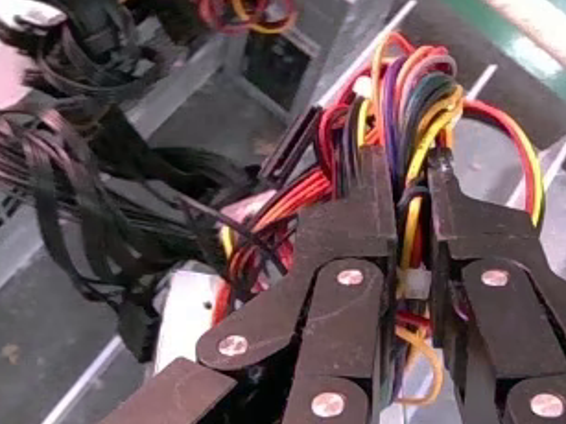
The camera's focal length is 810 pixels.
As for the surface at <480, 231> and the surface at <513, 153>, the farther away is the surface at <513, 153>.
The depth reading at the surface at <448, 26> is 579 millimetres.
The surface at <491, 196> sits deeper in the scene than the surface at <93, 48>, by 209 millimetres.
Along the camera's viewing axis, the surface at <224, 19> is 389 millimetres out.
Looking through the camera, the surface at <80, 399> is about 445 millimetres away.
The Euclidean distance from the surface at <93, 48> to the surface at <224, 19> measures 74 millimetres.
